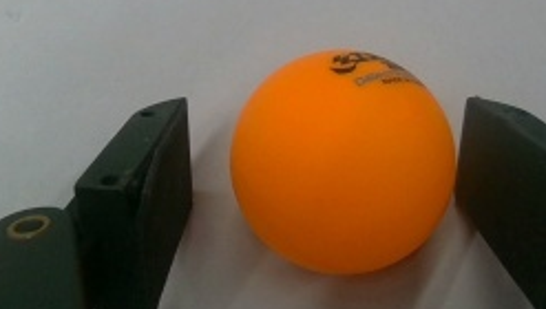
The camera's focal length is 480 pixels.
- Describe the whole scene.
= An orange ball with dark printing near its top sits on a plain, pale surface. The dark jaws of a gripper are on either side of it. Nothing else is in view.
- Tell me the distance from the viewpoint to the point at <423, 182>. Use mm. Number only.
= 74
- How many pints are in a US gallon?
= Eight pints
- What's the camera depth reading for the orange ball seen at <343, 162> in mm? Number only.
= 72
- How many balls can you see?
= There is one ball.
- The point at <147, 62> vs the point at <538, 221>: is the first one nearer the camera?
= No
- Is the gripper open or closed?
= The gripper is open, with its two jaws apart.
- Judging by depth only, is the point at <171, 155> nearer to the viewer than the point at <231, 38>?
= Yes
